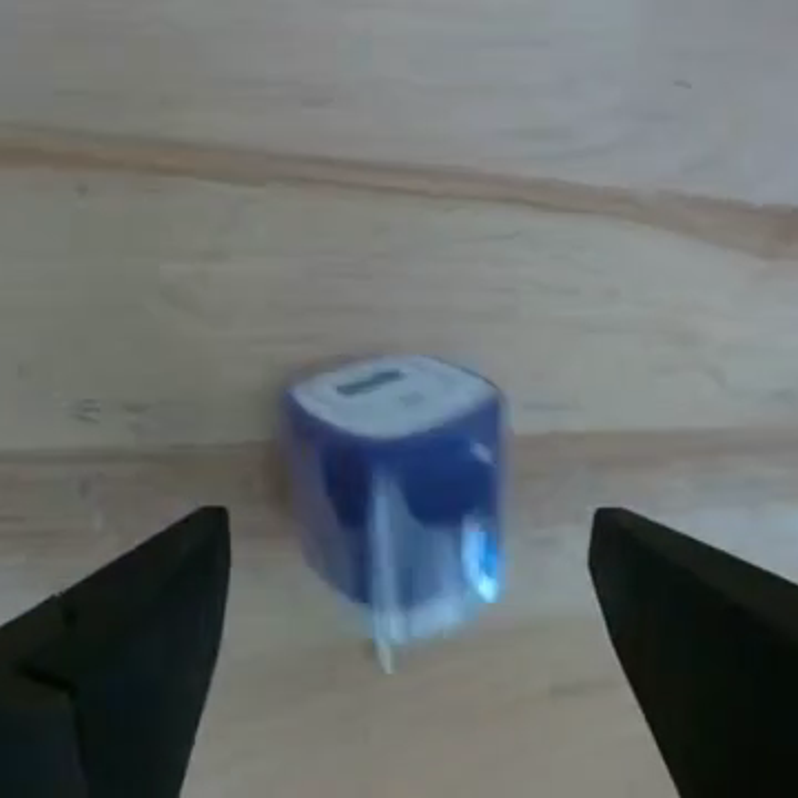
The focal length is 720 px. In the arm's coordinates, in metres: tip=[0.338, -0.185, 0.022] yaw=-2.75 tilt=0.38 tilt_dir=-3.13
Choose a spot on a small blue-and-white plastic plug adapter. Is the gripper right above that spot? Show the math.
Small blue-and-white plastic plug adapter: pixel (397, 515)
Where the gripper would land: (409, 531)
Gap right in the image ~ -0.004 m
Gap up in the image ~ 0.008 m
Image right, in the arm's axes = (cos(yaw), sin(yaw)) = (cos(-2.75), sin(-2.75)) = (-0.924, -0.382)
Image up, in the arm's axes = (-sin(yaw), cos(yaw)) = (0.382, -0.924)
Move = gap right * image right + gap up * image up = -0.004 * (-0.924, -0.382) + 0.008 * (0.382, -0.924) = (0.007, -0.006) m
Goal = tip + move = (0.338, -0.185) + (0.007, -0.006) = (0.345, -0.191) m
Length of the move = sqrt(0.007**2 + (-0.006)**2) = 0.009 m
Lined up (within 0.02 m)? 0.009 < 0.02, so yes
